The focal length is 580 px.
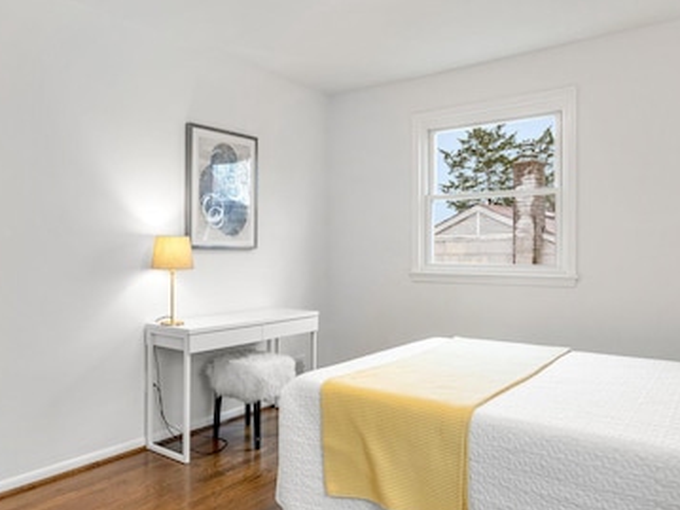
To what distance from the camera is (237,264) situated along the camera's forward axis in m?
3.86

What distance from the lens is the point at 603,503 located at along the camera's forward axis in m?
1.80

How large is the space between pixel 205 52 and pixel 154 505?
8.59ft

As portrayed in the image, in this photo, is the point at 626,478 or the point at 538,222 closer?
the point at 626,478

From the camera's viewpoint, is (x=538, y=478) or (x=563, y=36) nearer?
(x=538, y=478)

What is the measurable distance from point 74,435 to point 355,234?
8.24 feet

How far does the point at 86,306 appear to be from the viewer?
2901 millimetres

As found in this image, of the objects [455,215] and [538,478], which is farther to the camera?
[455,215]

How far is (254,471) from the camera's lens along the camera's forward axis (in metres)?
2.96

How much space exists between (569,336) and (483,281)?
0.61 metres

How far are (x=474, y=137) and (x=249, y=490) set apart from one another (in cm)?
275

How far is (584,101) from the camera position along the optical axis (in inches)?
144

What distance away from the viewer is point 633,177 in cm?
352

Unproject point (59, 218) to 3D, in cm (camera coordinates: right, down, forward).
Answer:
(-142, -18, 277)

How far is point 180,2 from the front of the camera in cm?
288

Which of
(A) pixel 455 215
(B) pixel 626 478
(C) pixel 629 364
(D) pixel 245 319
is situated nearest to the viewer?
(B) pixel 626 478

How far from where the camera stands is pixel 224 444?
3.33 meters

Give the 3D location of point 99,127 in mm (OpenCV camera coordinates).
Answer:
(-1294, -681, 2952)

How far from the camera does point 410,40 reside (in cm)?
354

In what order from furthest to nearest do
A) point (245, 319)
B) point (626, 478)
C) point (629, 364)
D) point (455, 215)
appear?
point (455, 215)
point (245, 319)
point (629, 364)
point (626, 478)

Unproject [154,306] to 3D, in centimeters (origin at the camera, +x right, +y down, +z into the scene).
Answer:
(-109, 30, 328)

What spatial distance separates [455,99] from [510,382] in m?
2.34

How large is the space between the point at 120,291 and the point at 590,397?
2291 mm
